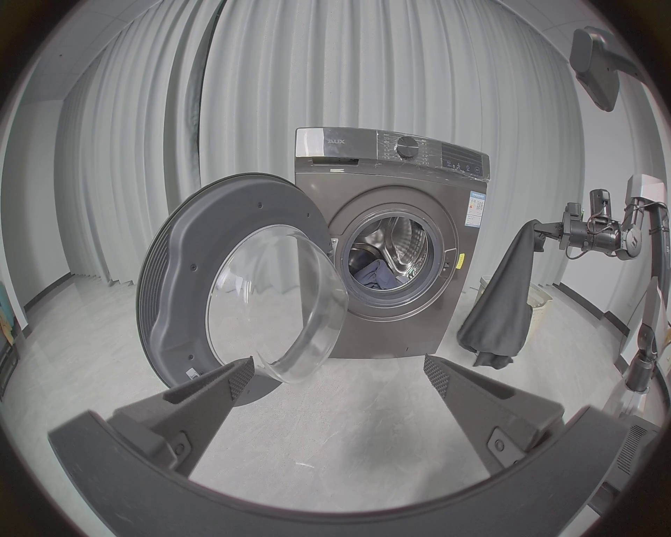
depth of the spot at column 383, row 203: 49.1 centimetres
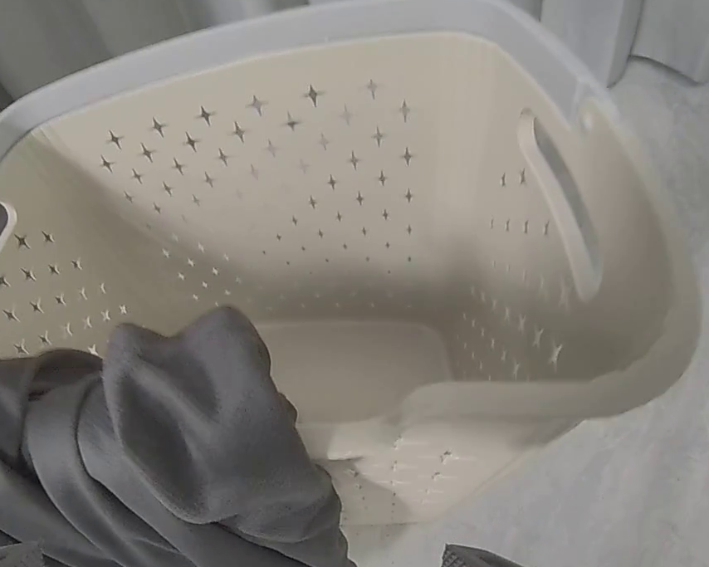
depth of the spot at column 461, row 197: 34.0 centimetres
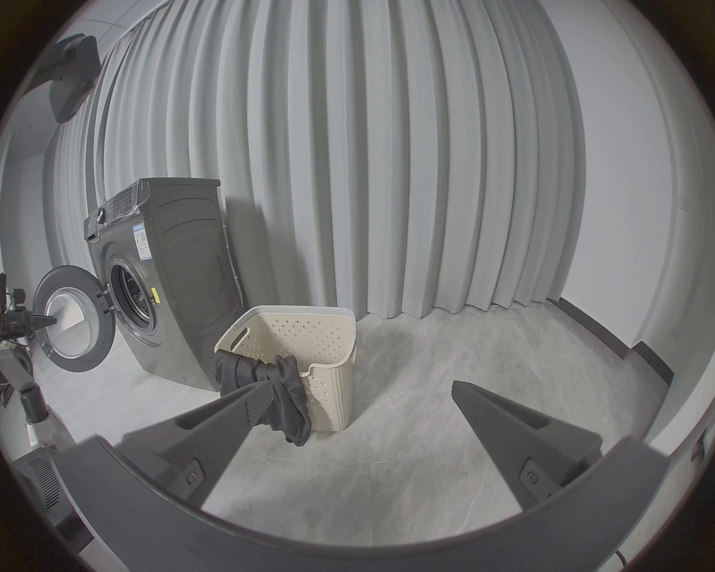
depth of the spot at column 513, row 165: 75.8 centimetres
